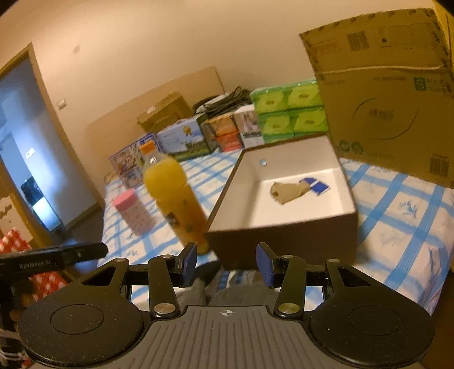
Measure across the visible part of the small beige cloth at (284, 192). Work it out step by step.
Physical size ≈ 9.7 cm
Edge pixels: (270, 193), (307, 192)
Apparent size = √((307 − 270)² + (193 − 192)²) = 37 px
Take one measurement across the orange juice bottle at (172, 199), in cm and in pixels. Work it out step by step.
Physical size ≈ 7.7 cm
Edge pixels: (159, 207), (191, 189)
Apparent size = √((191 − 159)² + (207 − 189)²) = 37 px
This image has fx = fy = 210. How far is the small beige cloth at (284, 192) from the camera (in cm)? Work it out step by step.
Depth = focal length × physical size / apparent size = 210 × 9.7 / 37 = 55.1 cm
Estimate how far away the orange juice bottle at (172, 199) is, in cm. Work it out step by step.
Depth = focal length × physical size / apparent size = 210 × 7.7 / 37 = 43.7 cm
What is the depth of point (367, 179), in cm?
45.5
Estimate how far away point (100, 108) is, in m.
1.513
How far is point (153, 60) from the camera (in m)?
1.581
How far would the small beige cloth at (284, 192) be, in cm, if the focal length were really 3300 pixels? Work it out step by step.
Depth = focal length × physical size / apparent size = 3300 × 9.7 / 37 = 865.1 cm
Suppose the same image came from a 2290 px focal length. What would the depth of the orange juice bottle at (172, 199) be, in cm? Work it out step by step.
Depth = focal length × physical size / apparent size = 2290 × 7.7 / 37 = 476.6 cm
